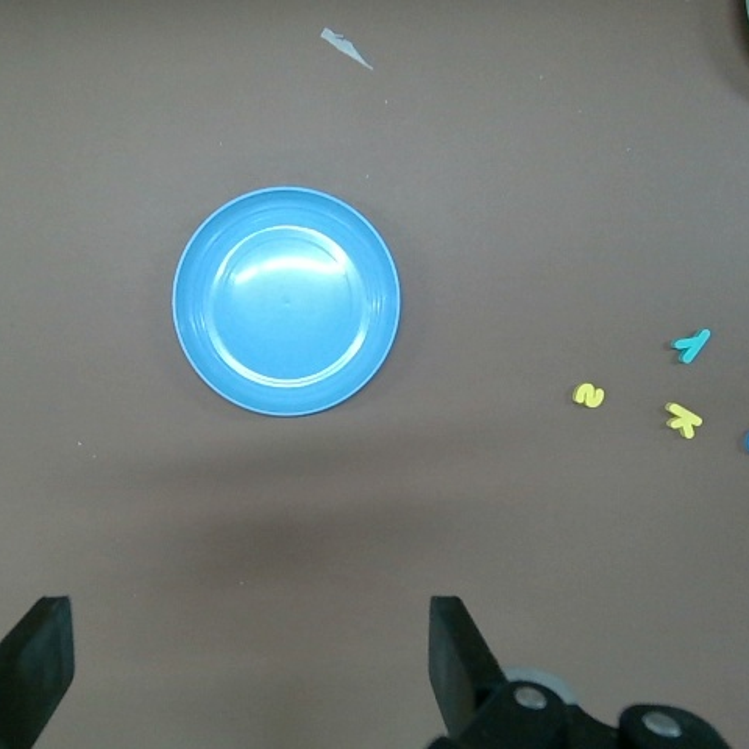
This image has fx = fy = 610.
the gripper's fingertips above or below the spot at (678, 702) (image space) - above
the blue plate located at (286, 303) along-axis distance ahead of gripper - 387 mm
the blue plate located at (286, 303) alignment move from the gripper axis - right by 6 mm, then up by 98 mm
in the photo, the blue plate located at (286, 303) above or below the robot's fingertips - above
